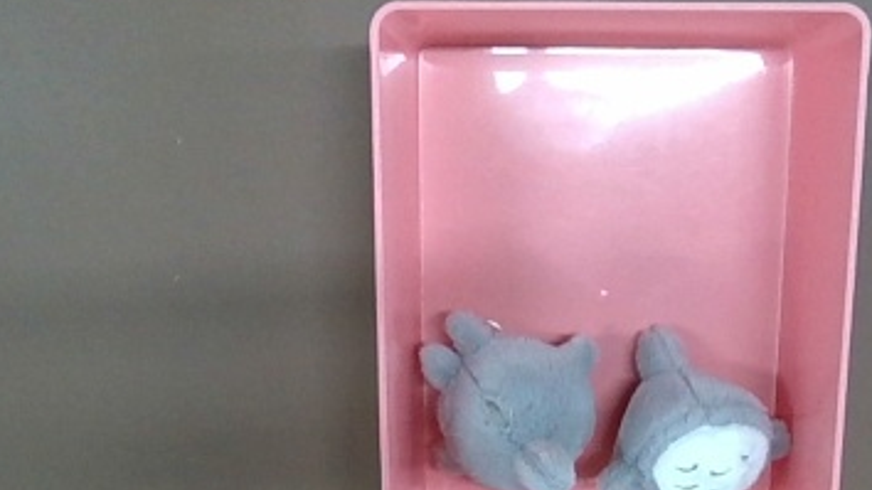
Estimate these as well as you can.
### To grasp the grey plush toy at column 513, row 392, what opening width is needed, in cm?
8.7 centimetres

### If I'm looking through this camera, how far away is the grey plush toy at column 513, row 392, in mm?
529 millimetres

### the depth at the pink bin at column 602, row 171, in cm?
56.7 centimetres

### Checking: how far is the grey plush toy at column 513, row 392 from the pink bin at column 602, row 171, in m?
0.144 metres

